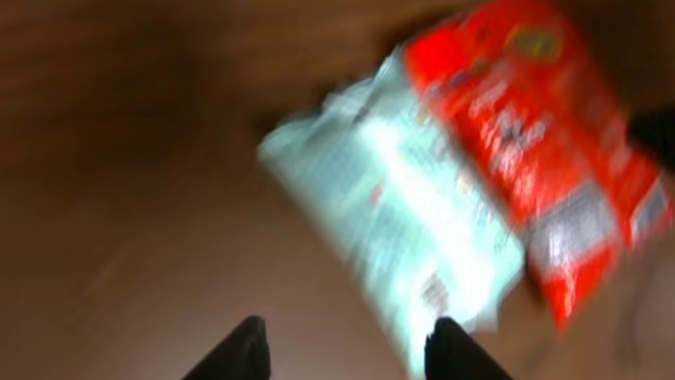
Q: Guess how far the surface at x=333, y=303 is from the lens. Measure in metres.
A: 0.226 m
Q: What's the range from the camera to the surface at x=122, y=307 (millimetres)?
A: 201 mm
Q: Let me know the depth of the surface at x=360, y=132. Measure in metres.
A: 0.217 m
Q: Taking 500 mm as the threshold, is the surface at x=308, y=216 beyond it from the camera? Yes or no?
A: no
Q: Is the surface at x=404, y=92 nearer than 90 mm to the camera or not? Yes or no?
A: no
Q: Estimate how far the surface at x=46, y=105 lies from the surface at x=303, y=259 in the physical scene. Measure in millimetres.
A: 132 mm
